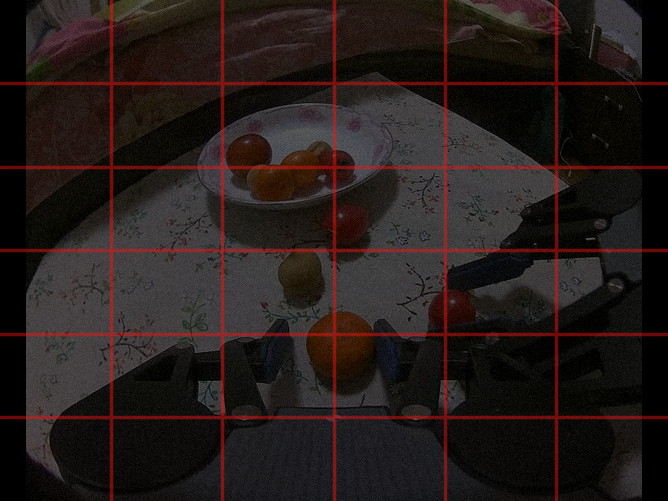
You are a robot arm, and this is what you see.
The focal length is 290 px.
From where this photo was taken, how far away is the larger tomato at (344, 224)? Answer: Somewhere near 195 millimetres.
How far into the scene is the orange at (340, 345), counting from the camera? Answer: Somewhere near 134 millimetres.
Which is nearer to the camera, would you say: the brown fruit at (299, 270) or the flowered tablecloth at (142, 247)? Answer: The brown fruit, it seems.
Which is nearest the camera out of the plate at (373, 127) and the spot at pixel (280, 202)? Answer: The spot at pixel (280, 202) is the nearer one.
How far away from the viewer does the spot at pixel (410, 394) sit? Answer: Roughly 67 millimetres.
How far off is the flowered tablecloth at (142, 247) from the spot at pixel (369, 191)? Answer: Somewhere around 214 millimetres.
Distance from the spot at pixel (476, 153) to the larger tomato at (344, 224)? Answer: I'd say 211 millimetres.
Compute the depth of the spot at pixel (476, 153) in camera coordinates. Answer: About 288 millimetres.
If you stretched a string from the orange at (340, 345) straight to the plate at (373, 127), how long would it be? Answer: Just about 225 millimetres.
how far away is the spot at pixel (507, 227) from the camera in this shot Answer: Roughly 217 millimetres from the viewpoint.
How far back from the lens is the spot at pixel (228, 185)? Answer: Its depth is about 244 millimetres.
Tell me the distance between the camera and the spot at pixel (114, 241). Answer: Close to 226 millimetres.
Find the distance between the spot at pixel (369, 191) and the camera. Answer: I'd estimate 250 millimetres.
